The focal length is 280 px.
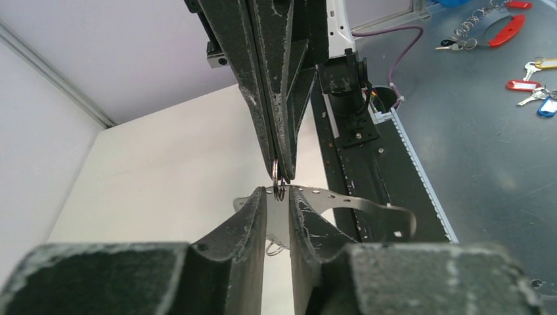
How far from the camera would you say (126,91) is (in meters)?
0.90

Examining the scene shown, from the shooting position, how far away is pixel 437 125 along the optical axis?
515 mm

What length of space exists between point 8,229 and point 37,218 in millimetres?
61

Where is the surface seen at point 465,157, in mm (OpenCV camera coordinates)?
(305, -2, 460)

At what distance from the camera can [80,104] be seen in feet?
2.93

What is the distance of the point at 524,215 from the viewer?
0.38 metres

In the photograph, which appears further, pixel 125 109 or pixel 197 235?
pixel 125 109

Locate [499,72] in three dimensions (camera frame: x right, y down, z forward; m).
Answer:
(0.424, -0.167, 0.539)

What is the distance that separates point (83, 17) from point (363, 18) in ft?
2.42

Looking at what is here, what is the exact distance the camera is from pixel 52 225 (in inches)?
28.38

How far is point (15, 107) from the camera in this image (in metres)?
0.71

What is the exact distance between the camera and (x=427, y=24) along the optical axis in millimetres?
697

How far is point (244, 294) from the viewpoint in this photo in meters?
0.06

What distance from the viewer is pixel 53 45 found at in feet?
2.52

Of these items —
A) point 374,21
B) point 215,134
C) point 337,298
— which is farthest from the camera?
point 374,21

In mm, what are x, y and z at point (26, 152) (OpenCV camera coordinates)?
(-644, -16, 710)

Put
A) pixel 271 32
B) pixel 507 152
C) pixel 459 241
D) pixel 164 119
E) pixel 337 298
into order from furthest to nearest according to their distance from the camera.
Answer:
pixel 164 119 → pixel 507 152 → pixel 459 241 → pixel 271 32 → pixel 337 298

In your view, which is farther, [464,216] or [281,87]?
[464,216]

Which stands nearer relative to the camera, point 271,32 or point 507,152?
point 271,32

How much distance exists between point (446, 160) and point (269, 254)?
33.7 cm

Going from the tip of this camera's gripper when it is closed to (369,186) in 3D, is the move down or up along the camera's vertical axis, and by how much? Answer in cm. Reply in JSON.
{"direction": "down", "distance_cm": 3.0}

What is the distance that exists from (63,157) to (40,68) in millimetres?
258

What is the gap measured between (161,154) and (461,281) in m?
0.79

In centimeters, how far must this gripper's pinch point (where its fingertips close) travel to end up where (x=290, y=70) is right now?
6.6

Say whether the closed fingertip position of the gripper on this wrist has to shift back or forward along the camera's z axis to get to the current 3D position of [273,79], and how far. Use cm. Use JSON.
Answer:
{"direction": "back", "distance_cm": 2.0}

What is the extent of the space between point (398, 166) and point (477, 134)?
5.60 inches

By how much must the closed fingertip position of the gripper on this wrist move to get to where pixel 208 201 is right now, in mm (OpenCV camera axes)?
(-149, 72, 446)
